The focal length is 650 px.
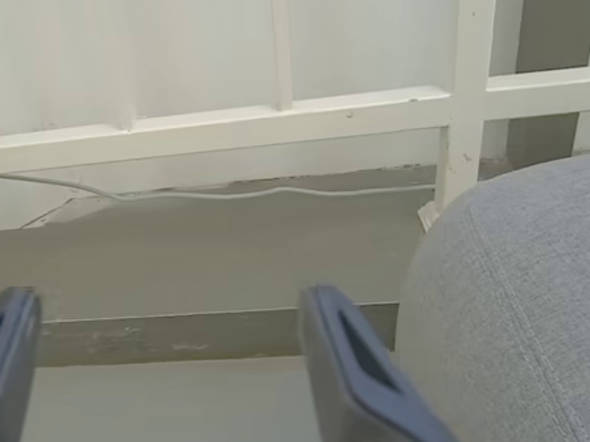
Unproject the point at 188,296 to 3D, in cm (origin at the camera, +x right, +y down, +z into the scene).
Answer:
(-12.8, 9.2, 77.8)

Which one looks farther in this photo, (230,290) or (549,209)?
(230,290)

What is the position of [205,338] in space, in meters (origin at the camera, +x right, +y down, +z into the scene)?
(-0.105, 0.140, 0.762)

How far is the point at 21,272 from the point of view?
33.16 inches

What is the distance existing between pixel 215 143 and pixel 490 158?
416mm

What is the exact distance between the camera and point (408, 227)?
881mm

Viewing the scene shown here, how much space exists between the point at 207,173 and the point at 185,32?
0.732ft

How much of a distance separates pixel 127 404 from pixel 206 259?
22.0 centimetres

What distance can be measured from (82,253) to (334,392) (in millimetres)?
844

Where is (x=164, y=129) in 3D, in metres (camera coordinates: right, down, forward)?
(-0.154, -0.109, 0.766)

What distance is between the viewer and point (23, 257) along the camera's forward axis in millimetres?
874

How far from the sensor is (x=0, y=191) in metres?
0.968

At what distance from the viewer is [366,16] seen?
899mm

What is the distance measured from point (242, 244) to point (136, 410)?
266mm

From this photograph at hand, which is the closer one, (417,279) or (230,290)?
(417,279)

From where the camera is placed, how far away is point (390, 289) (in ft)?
2.523

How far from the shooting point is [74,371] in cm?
76.4

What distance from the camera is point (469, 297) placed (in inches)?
15.76

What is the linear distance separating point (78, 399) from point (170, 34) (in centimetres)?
49.8

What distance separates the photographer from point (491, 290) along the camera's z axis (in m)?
0.388
